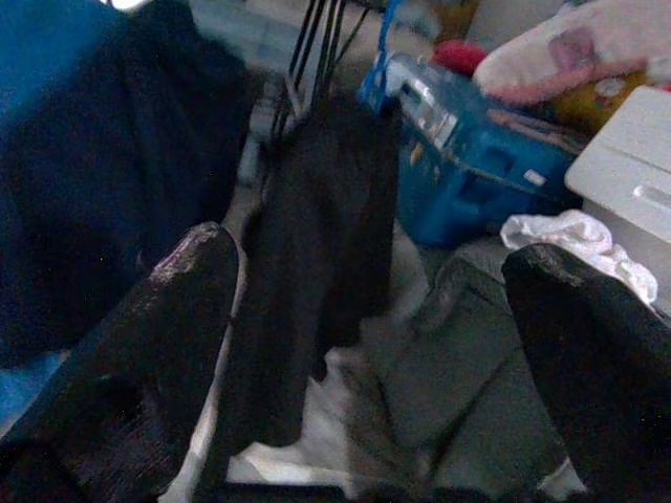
Given pixel x=640, y=171 and pixel x=182, y=452, the farther one from the lens is pixel x=640, y=171.
Pixel x=478, y=177 appears at a camera distance of 73.7 centimetres.
Relative to the camera, pixel x=246, y=471 sits at a depth of 81.2 centimetres.
Depth comparison of pixel x=165, y=473 and pixel x=387, y=444: the farther is pixel x=387, y=444.
